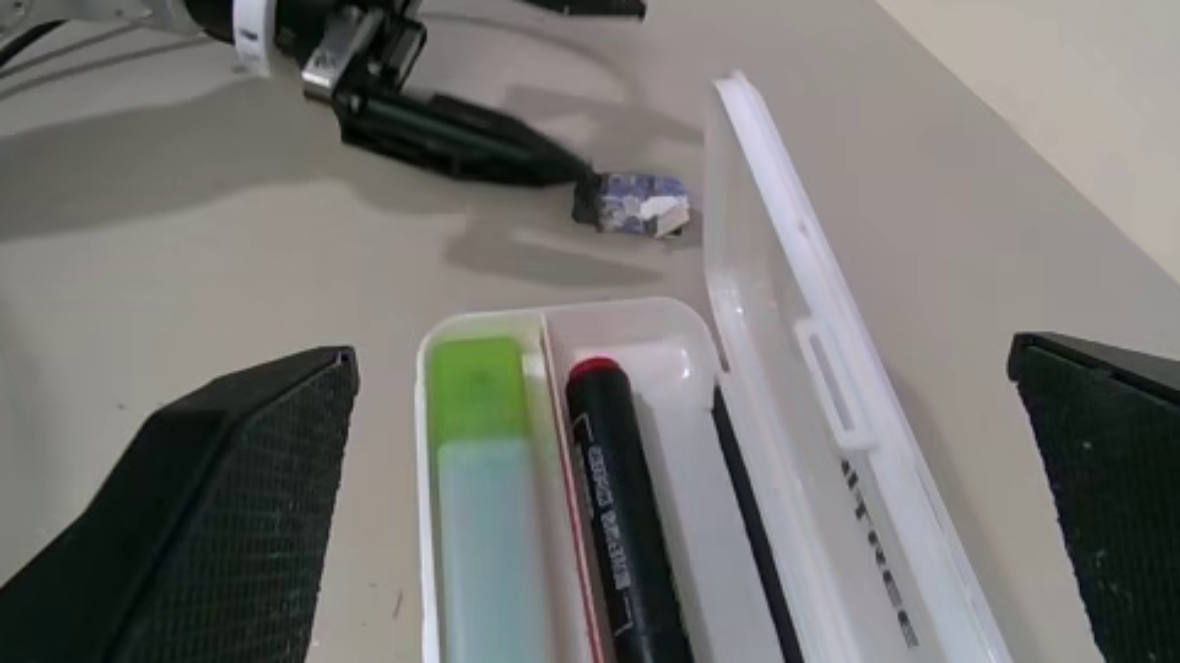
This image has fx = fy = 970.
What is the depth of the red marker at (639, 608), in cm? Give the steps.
Physical size ~ 1.7 cm
Opposite edges: (608, 615), (677, 600)
Size in pixels = sqrt((677 - 608)**2 + (615 - 600)**2) = 71 px
Depth = focal length * physical size / size in pixels = 970 * 1.7 / 71 = 23.2 cm
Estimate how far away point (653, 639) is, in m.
0.221
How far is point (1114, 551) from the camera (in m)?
0.083
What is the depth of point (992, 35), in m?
0.417
